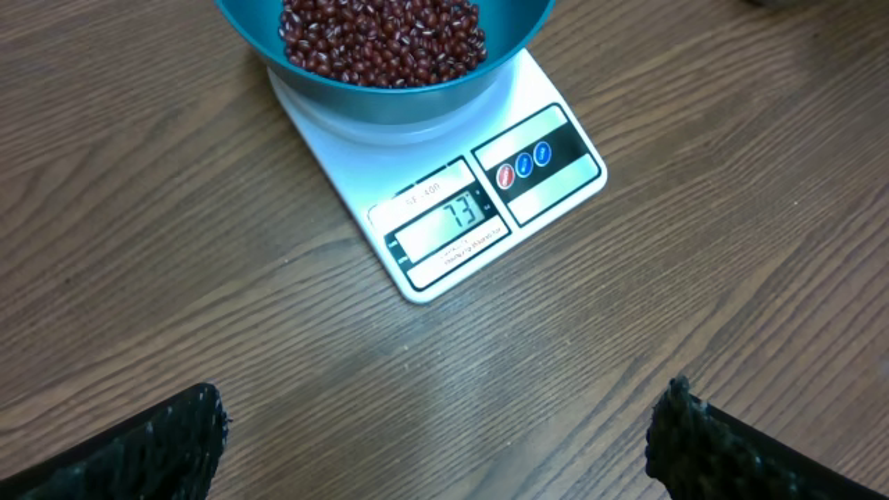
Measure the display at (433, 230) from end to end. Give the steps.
Physical size ≈ 5.0 cm
Opposite edges: (405, 248), (477, 203)
Size in the image = sqrt((477 - 405)^2 + (248 - 203)^2) = 85 px
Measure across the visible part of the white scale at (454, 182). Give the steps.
Physical size ≈ 15.1 cm
Opposite edges: (340, 194), (540, 68)
Size in the image = sqrt((540 - 340)^2 + (194 - 68)^2) = 236 px
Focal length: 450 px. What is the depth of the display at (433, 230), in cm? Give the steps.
Depth = focal length * physical size / size in the image = 450 * 5.0 / 85 = 26.5 cm
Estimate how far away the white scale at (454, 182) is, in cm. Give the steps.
Depth = focal length * physical size / size in the image = 450 * 15.1 / 236 = 28.8 cm
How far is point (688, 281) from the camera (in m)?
0.292
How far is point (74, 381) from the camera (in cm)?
24.1
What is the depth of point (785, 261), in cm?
30.3
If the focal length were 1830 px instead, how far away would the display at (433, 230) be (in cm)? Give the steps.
Depth = focal length * physical size / size in the image = 1830 * 5.0 / 85 = 107.6 cm
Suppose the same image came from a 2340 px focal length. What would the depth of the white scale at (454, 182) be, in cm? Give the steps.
Depth = focal length * physical size / size in the image = 2340 * 15.1 / 236 = 149.7 cm
